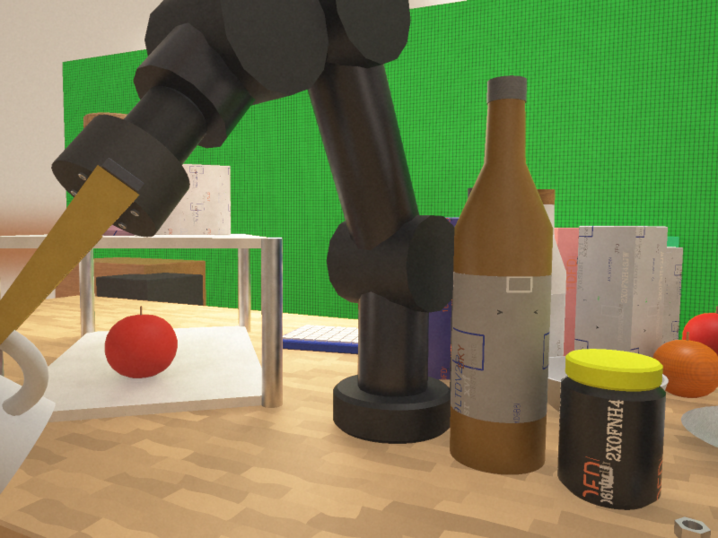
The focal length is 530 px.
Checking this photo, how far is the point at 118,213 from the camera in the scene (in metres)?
0.25

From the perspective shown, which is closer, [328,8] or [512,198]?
[328,8]

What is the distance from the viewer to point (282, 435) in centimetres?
47.4

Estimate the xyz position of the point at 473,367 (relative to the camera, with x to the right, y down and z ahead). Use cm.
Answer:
(8.7, 7.5, 40.6)

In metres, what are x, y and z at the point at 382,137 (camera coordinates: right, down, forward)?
(0.019, -0.106, 0.429)

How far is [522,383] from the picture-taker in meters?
0.40

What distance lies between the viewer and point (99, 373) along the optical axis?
0.63 m

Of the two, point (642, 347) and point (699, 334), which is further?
point (699, 334)

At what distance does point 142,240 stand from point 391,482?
32.1 centimetres

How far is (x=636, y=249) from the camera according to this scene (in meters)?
0.60

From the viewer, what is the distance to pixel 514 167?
1.326ft

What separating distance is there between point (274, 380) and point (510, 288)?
0.27 metres

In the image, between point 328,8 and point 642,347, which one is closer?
point 328,8

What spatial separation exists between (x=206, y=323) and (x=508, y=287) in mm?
769

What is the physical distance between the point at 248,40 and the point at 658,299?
0.56m

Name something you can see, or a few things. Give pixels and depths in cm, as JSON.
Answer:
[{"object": "bottle", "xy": [502, 302], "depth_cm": 39.2}, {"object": "box", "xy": [620, 288], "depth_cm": 61.2}, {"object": "jar", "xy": [612, 428], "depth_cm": 34.4}, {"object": "nut", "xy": [690, 528], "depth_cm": 32.4}]

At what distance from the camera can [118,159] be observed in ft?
0.93

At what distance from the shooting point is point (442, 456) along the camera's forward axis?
432 millimetres
